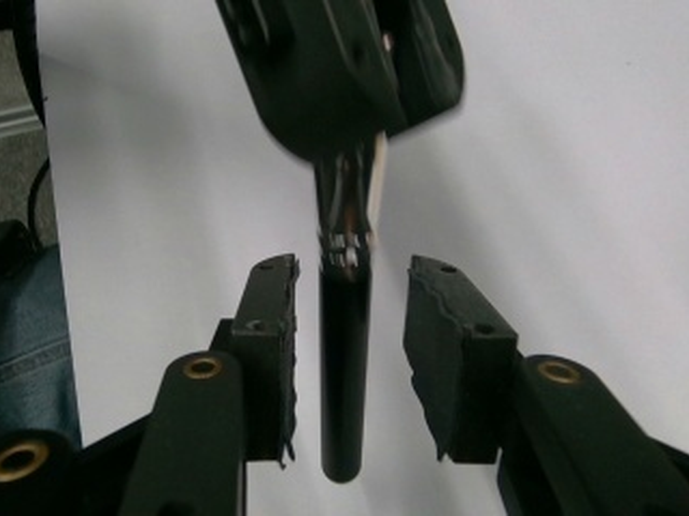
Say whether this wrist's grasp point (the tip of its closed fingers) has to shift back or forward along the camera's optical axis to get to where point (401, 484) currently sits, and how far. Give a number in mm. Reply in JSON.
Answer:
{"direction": "forward", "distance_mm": 49}

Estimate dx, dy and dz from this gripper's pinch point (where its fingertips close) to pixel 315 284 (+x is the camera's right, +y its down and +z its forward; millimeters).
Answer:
(-11, 3, 80)

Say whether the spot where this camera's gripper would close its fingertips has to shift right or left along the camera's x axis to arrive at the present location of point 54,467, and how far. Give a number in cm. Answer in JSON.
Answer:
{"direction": "left", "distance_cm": 3.2}

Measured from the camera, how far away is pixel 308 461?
163mm

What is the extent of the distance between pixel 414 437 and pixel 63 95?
0.24m

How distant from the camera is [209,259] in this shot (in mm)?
196

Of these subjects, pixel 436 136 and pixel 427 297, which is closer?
pixel 427 297

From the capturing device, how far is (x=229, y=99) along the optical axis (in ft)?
0.77

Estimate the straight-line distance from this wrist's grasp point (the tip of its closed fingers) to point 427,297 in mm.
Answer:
28

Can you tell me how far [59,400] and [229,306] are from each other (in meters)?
0.15

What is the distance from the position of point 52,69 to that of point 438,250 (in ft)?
0.74

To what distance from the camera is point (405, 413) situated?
0.567 ft

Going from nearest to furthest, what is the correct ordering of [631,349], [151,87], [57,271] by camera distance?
[631,349]
[151,87]
[57,271]

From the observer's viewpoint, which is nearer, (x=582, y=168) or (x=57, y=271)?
(x=582, y=168)

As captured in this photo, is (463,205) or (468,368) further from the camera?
(463,205)

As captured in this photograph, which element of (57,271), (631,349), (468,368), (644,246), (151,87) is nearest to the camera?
(468,368)

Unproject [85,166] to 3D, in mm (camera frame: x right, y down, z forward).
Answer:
(-125, -44, 215)

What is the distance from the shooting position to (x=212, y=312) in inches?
7.29

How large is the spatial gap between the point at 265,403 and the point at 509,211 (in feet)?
0.56

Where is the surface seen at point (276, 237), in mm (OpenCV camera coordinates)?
(-30, -9, 202)

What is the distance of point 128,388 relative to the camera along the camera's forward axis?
0.17 metres

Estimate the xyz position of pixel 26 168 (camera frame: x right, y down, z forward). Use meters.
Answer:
(-0.651, -0.184, 0.900)

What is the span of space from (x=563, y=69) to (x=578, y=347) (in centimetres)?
15.2

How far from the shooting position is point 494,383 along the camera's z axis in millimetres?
76

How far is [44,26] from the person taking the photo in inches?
10.01

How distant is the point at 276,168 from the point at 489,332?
0.16 m

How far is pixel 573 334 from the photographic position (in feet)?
0.62
